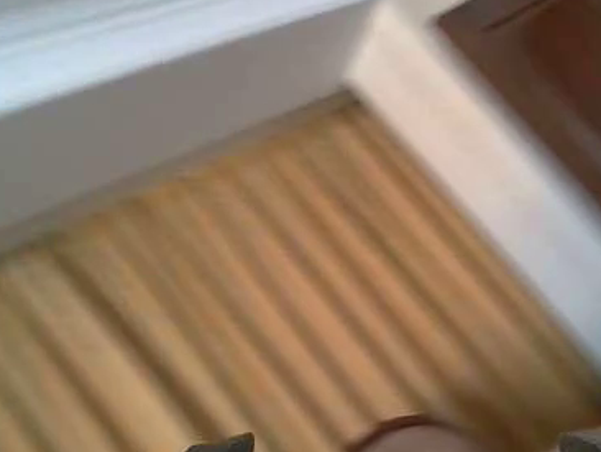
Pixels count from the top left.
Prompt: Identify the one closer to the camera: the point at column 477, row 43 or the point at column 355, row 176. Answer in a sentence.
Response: The point at column 477, row 43 is closer.

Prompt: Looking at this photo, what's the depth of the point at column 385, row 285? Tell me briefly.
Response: 1.85 m or so.

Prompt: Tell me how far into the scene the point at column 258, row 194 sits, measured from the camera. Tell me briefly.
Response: 1.92 m or so.

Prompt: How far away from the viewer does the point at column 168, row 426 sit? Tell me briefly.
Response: About 1.53 m.

